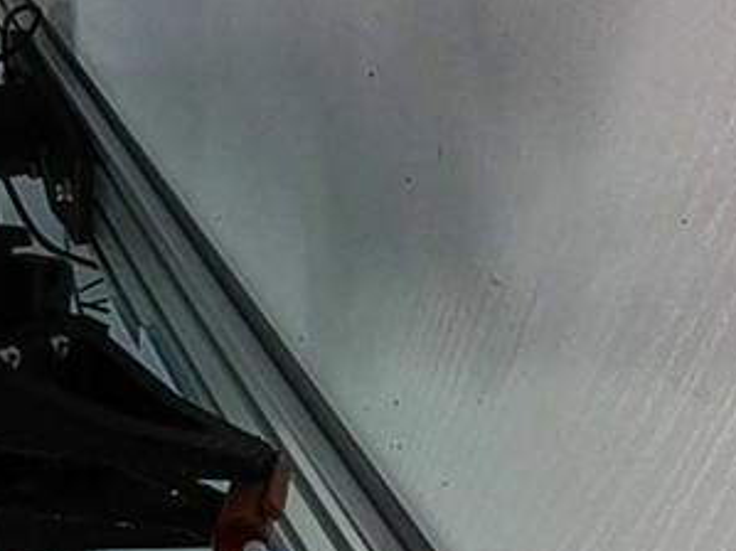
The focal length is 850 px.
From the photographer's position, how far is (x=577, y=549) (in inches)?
7.68

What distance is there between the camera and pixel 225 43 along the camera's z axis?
0.31 m

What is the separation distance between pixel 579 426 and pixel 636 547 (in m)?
0.03

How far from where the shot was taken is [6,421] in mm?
167

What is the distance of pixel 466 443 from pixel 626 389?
0.06 meters

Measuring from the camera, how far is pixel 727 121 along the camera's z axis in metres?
0.14

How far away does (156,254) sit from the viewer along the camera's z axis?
0.39 m

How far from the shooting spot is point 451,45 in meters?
0.20

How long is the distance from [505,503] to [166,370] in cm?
22.7

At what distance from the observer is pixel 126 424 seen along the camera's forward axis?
0.17 metres

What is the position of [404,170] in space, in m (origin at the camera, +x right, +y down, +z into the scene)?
(0.010, -0.028, 0.231)

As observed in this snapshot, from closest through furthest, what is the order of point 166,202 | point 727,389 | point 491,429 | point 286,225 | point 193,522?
point 727,389 < point 193,522 < point 491,429 < point 286,225 < point 166,202

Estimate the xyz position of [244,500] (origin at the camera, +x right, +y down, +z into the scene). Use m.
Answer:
(-0.025, 0.047, 0.171)

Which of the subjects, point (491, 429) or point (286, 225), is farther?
point (286, 225)

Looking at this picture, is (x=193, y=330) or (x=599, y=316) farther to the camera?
(x=193, y=330)

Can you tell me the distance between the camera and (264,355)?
0.32 meters

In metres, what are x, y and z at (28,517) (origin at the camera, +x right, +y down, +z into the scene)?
(-0.073, 0.053, 0.169)

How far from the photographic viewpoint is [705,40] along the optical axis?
0.466 feet

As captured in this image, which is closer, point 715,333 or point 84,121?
point 715,333

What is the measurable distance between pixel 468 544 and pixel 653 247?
11.3cm

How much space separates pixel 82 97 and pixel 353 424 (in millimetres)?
298

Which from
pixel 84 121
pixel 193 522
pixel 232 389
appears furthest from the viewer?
pixel 84 121

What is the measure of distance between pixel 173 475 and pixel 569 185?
10.6 centimetres
